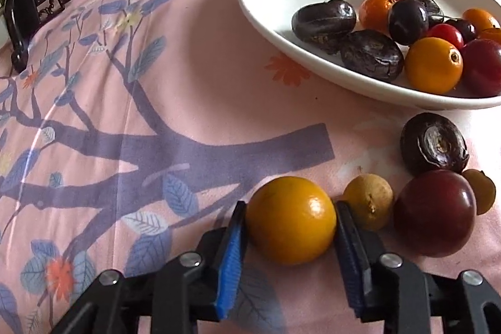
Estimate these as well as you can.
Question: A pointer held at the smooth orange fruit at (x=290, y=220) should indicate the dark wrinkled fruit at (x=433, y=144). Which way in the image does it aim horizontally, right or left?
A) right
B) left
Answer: A)

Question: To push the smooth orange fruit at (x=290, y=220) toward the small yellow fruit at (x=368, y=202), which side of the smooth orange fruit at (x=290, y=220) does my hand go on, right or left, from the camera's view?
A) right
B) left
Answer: B)

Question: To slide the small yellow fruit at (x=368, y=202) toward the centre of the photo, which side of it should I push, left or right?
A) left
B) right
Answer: B)

